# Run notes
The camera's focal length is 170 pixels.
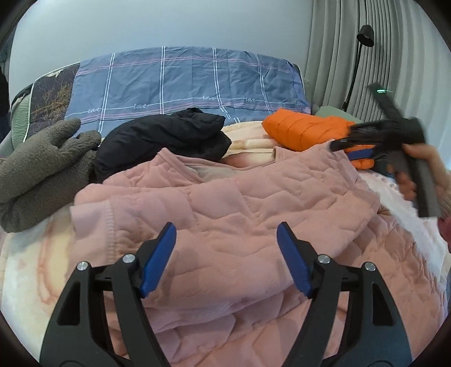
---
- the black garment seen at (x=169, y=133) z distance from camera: 26 cm
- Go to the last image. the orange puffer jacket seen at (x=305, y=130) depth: 41 cm
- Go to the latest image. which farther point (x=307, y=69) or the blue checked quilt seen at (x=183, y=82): Point (x=307, y=69)
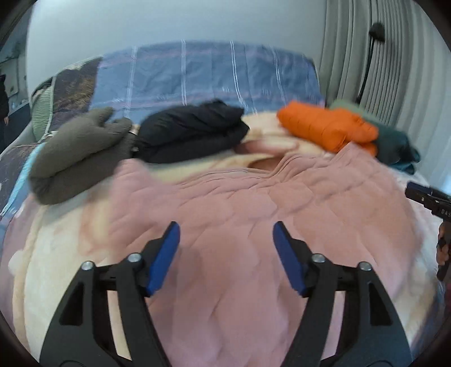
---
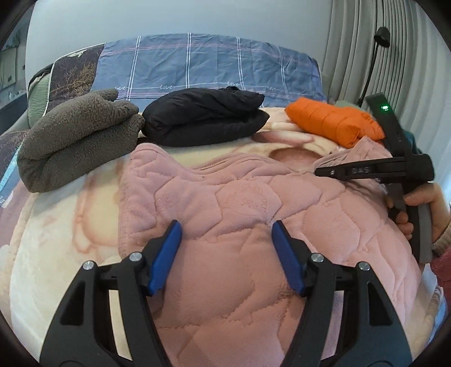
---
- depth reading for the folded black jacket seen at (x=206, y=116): 29 cm
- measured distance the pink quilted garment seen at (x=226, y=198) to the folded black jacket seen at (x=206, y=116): 19 cm
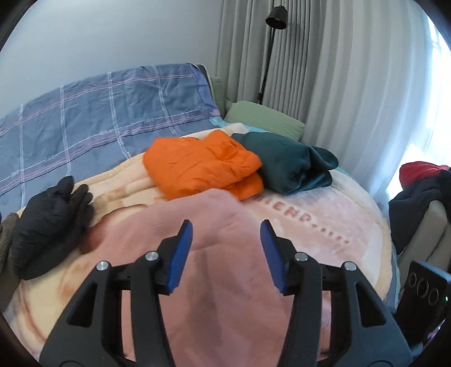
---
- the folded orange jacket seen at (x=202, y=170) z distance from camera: 36 cm
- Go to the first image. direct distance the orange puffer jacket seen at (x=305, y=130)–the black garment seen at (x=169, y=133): 34 cm
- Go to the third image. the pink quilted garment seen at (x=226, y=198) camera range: 15 cm
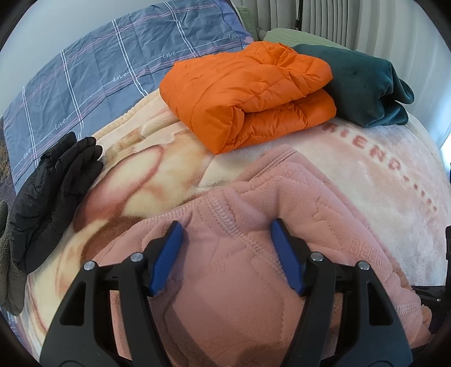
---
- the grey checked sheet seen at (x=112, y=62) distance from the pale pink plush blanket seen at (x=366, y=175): 97 cm
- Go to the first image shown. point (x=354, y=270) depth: 6 cm
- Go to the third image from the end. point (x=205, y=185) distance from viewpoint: 16 cm
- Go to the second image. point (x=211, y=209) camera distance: 19 cm
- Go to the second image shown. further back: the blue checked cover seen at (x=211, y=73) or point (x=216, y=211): The blue checked cover seen at (x=211, y=73)
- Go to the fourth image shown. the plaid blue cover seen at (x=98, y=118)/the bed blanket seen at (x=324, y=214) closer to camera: The bed blanket
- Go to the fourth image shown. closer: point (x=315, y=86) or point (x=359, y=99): Point (x=359, y=99)
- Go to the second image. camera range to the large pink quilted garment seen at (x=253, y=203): 20 cm
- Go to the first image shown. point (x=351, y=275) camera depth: 6 cm
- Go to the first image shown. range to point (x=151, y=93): 77 cm
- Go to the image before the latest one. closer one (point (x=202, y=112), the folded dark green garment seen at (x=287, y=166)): The folded dark green garment seen at (x=287, y=166)
